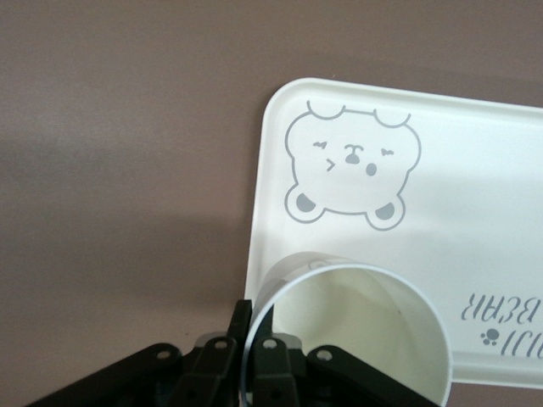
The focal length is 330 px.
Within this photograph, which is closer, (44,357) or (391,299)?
(391,299)

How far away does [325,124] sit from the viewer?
242 mm

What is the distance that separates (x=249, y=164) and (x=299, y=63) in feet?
0.271

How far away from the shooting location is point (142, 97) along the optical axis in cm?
23.8

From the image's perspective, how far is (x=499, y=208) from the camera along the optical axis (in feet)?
0.849

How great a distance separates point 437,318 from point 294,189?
0.450 ft

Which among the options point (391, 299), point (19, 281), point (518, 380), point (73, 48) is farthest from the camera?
point (518, 380)

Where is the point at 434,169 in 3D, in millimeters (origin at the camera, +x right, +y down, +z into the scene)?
(124, -29, 252)

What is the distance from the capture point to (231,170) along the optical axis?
0.813 feet

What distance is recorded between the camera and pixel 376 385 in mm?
95

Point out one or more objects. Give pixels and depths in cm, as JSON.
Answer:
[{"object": "tray", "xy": [476, 178], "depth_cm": 25.4}, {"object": "bear-face drawing", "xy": [352, 165], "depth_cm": 24.8}, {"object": "cup", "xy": [355, 331], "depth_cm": 19.1}]

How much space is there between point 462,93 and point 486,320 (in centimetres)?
18.5

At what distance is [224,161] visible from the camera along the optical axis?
0.247 metres

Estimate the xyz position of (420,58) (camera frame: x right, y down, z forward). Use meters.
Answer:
(0.109, -0.111, 0.243)

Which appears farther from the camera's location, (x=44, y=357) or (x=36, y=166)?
(x=44, y=357)

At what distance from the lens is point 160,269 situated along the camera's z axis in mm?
255

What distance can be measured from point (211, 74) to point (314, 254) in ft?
0.495

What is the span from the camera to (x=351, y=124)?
24.3cm
